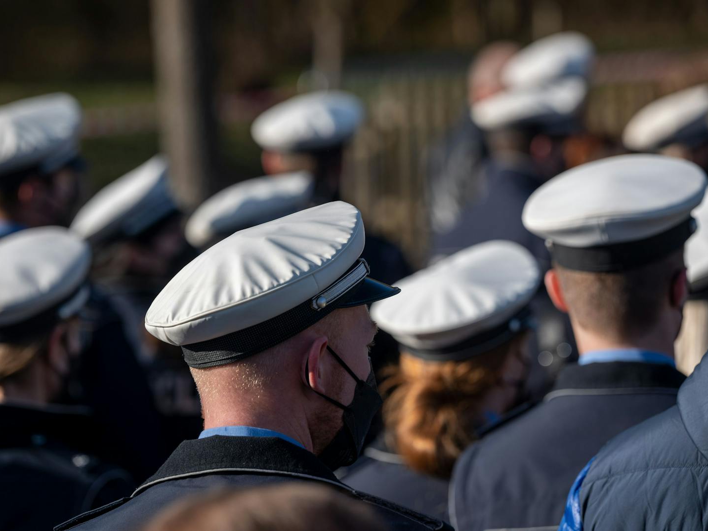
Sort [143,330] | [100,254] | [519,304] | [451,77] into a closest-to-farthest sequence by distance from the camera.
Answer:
[519,304]
[143,330]
[100,254]
[451,77]

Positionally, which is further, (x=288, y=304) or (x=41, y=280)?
(x=41, y=280)

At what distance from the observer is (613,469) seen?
12.5ft

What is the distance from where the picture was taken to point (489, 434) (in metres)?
5.21

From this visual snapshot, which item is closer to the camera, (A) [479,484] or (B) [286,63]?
(A) [479,484]

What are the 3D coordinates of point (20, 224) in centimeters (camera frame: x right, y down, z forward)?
(-147, -18, 868)

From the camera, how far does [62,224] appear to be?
380 inches

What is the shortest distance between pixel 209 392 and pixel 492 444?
1.46 metres

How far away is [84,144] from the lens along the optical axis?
29.0m

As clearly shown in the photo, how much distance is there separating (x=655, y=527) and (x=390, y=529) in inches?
20.1

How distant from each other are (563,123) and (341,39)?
48.2 feet

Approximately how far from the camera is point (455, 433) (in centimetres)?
549

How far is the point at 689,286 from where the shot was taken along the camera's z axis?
5.67 m

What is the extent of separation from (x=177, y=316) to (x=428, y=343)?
2.11 metres

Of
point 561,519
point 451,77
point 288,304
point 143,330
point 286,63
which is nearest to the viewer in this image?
point 288,304

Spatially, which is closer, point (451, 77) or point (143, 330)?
point (143, 330)

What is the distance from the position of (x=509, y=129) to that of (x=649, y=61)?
20.6 m

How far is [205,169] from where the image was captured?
14237 mm

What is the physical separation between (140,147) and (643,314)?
980 inches

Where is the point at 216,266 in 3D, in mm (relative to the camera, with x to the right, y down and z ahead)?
(-264, 3, 3786)

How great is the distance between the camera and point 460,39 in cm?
4974

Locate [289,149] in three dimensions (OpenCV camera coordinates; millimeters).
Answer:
(-348, -629, 10681)

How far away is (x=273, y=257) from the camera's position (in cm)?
376
